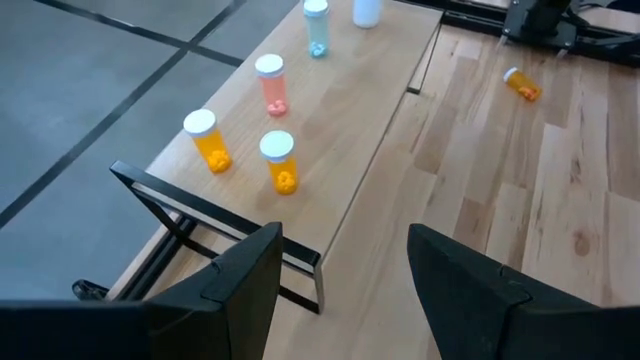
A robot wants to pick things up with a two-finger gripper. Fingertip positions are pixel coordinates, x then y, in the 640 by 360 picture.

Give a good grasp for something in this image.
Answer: [[501, 73], [543, 101]]

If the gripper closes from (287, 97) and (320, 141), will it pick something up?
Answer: No

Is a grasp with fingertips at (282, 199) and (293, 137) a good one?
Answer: Yes

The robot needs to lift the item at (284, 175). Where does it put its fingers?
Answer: [[253, 172], [309, 160]]

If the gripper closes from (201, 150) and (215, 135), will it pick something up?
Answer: No

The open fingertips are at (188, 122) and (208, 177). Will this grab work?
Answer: Yes

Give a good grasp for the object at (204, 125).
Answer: [[185, 154], [235, 133]]

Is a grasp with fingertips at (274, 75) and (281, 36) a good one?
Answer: No

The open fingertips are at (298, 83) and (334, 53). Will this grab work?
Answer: No

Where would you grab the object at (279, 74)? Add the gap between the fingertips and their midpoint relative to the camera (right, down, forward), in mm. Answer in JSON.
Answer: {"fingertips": [[244, 88], [303, 86]], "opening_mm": 60, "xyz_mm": [-49, -97, 328]}

